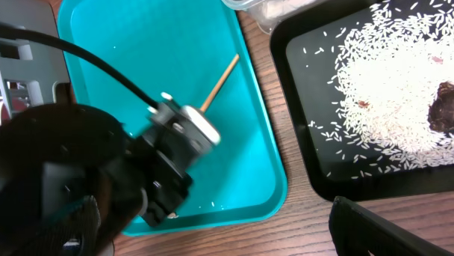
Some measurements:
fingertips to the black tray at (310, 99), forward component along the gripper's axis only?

The black tray at (310, 99) is 18.4 cm ahead.

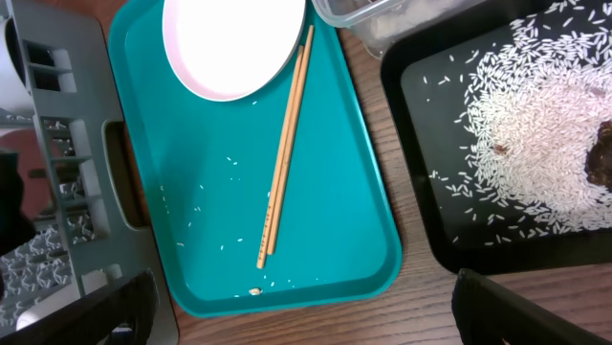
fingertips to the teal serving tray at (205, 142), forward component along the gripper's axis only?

The teal serving tray at (205, 142) is 28.2 cm ahead.

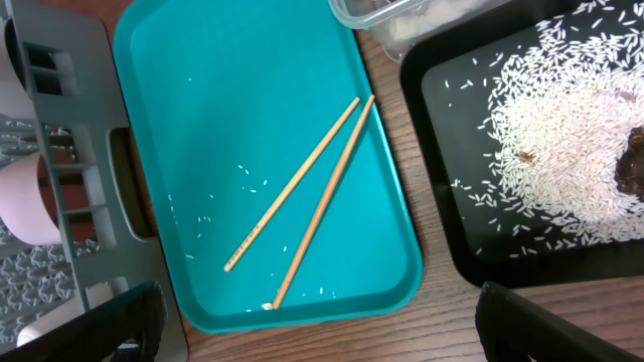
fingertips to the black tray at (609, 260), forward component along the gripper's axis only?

The black tray at (609, 260) is 11.0 cm ahead.

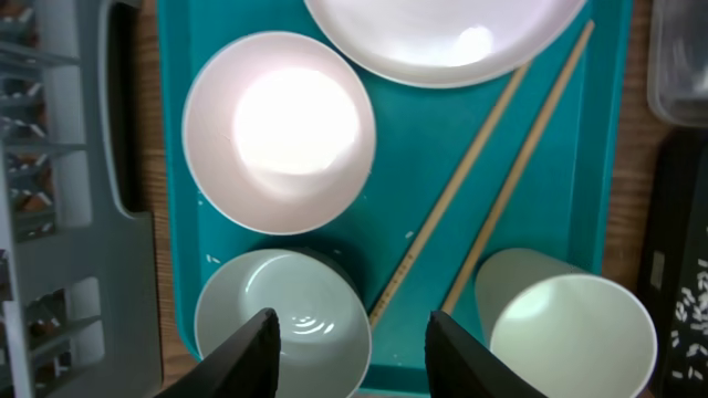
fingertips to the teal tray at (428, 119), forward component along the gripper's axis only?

The teal tray at (428, 119) is 17.5 cm ahead.

